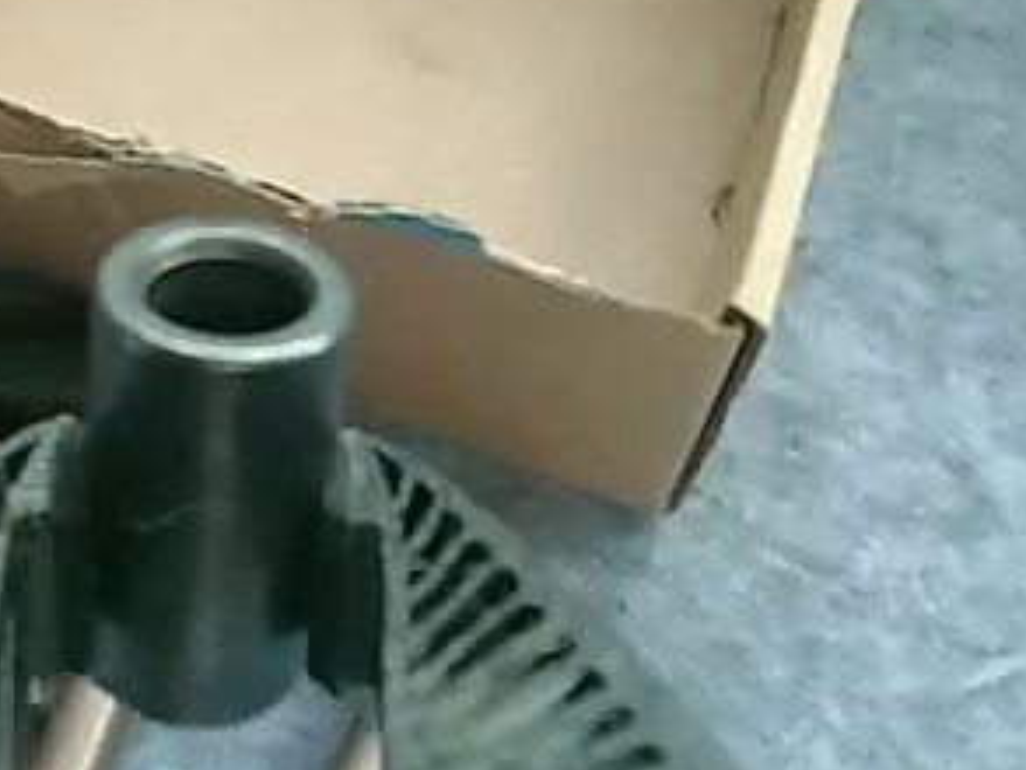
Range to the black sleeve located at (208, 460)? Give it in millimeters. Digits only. 107
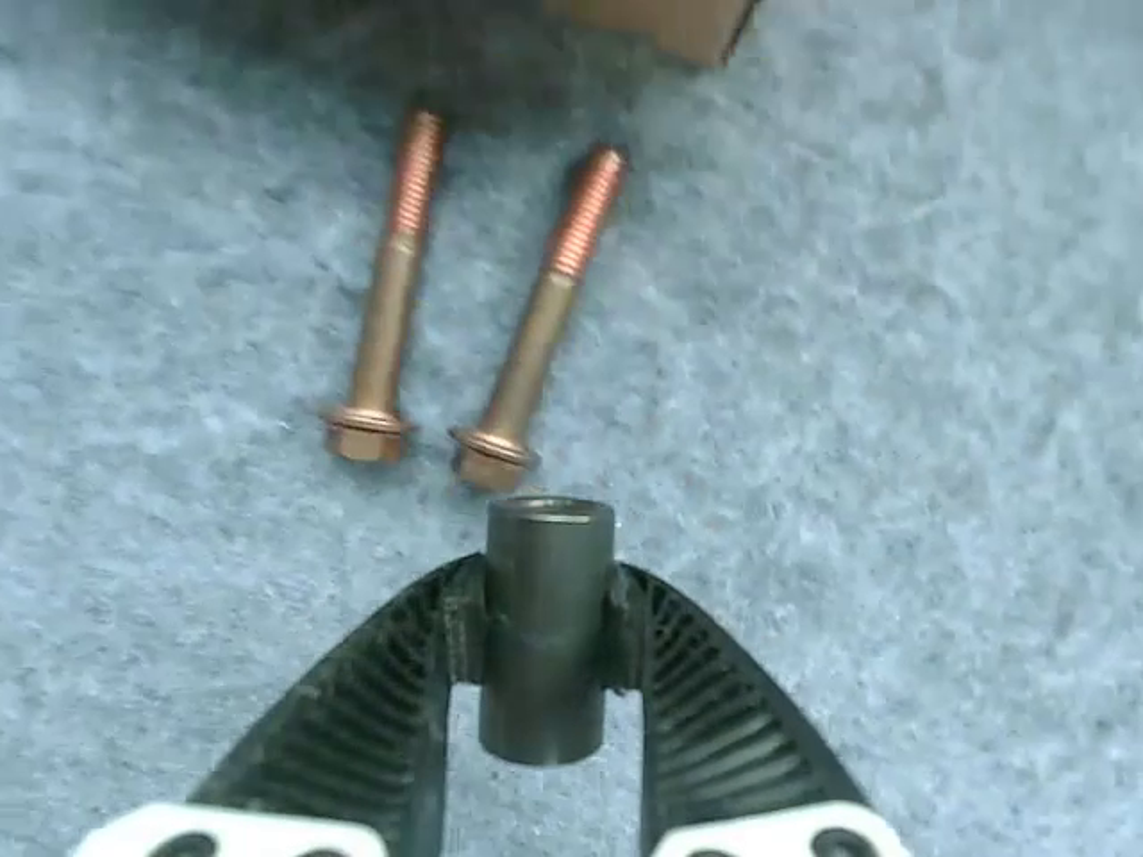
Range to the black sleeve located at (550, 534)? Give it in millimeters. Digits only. 113
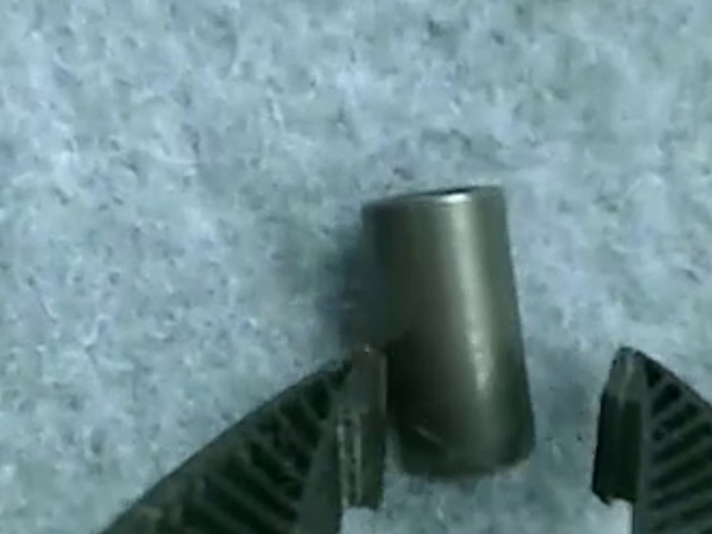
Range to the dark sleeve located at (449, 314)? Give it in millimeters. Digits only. 111
